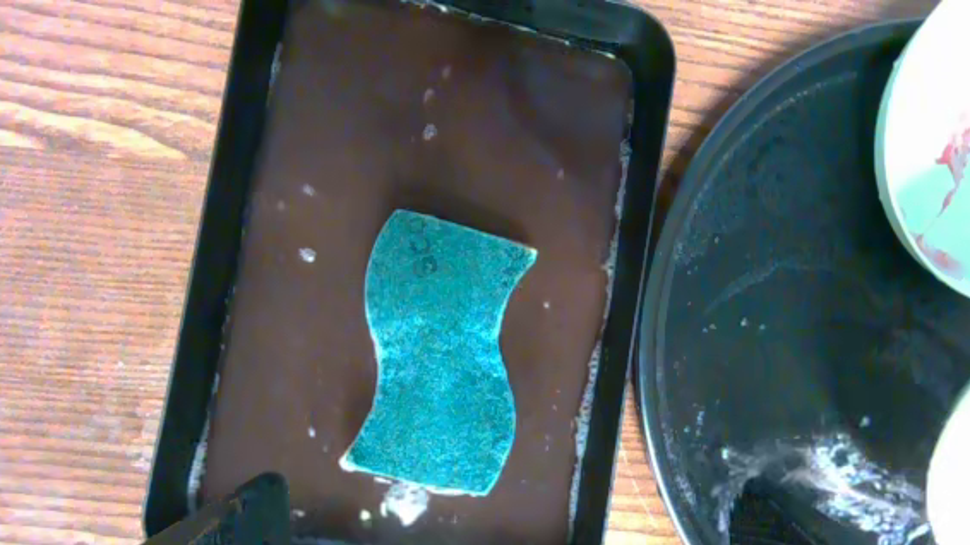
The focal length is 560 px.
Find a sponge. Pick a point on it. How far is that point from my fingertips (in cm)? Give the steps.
Where the fingertips would meet: pixel (507, 507), depth ≈ 9.5 cm
Sponge: pixel (437, 350), depth ≈ 26.5 cm
Forward = object depth - fingertip depth = 26.5 - 9.5 = 17.0 cm
Right of the fingertips ≈ -3.5 cm
Down from the fingertips ≈ -1.5 cm
Straight-line distance = √(forward² + right² + down²) = √(17.0² + (-3.5)² + (-1.5)²) = 17.4 cm
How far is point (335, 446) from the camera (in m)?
0.256
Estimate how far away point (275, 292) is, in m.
0.254
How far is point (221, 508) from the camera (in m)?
0.077
